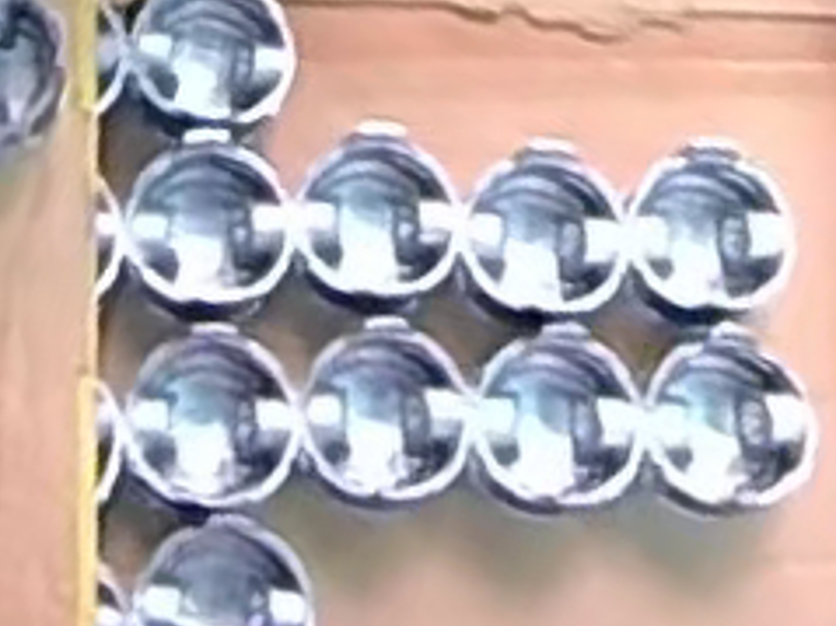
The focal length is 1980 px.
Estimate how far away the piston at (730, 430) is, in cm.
103.1
